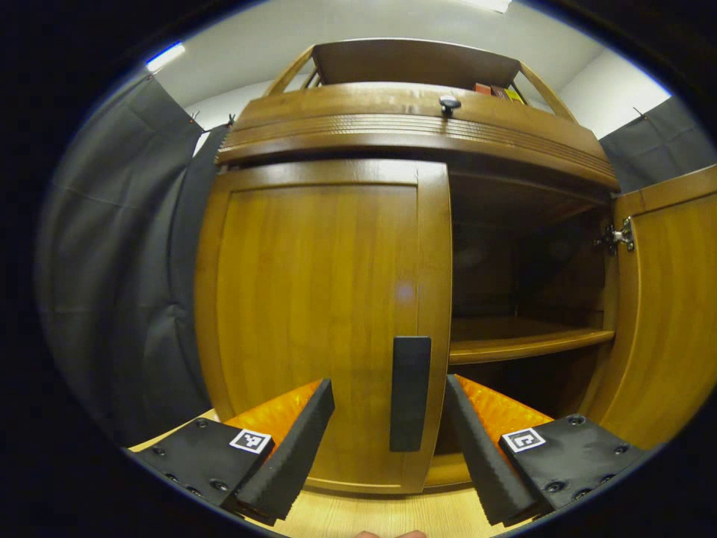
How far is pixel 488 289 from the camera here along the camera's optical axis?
0.556 meters

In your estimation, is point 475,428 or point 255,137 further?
point 255,137

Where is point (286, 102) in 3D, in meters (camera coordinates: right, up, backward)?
(-0.114, 0.270, -0.254)

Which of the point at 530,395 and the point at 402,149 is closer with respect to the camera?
the point at 402,149

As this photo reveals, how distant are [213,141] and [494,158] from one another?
1.307 meters

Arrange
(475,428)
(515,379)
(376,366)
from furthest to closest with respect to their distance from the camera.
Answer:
(515,379) > (376,366) > (475,428)

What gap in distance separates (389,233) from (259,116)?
0.277m

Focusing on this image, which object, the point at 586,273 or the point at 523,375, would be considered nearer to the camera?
the point at 586,273

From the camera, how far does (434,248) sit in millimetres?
217

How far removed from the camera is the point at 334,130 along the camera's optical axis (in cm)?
23.1

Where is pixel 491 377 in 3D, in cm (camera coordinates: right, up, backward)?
(36.5, -35.3, -53.5)

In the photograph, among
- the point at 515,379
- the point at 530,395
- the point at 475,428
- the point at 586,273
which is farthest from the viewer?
the point at 515,379

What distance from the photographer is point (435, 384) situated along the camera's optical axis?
7.82 inches

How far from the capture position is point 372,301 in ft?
0.709

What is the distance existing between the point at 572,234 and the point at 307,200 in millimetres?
444

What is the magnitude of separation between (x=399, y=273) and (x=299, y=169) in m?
0.170

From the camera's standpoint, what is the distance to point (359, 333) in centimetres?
21.4

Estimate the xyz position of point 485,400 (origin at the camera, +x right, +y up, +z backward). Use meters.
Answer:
(0.066, -0.082, -0.098)

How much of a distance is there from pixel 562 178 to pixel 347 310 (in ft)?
1.056

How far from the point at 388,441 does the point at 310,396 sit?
0.154 meters

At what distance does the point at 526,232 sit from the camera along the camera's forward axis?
48.4 cm

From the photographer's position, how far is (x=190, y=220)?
81.5 cm

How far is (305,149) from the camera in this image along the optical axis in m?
0.234
